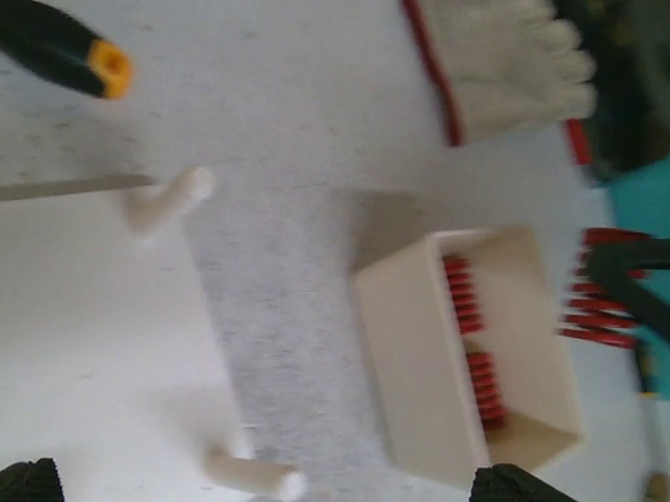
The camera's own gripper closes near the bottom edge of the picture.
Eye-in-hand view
the white peg plate at (x=67, y=347) along-axis offset from fingertips = 11.1 centimetres
the white peg plate at (x=67, y=347) horizontal offset from tool tip = 8.6 centimetres to the left
